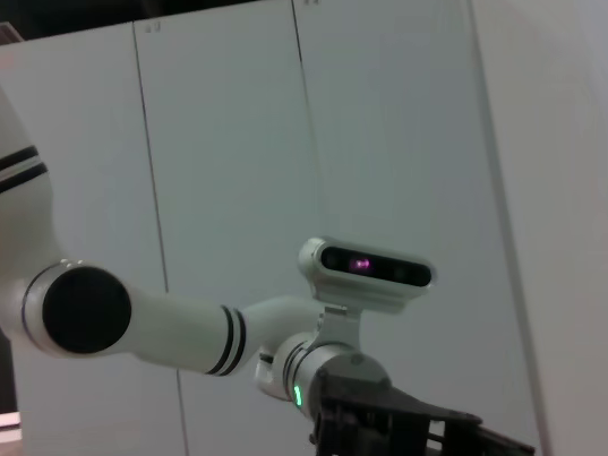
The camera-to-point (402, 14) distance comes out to 1.5 m.
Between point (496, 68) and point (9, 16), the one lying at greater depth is point (9, 16).
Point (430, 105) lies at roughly 1.5 m from the camera.
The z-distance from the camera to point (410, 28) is 1.5 m.
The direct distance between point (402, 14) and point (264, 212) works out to 0.5 m.
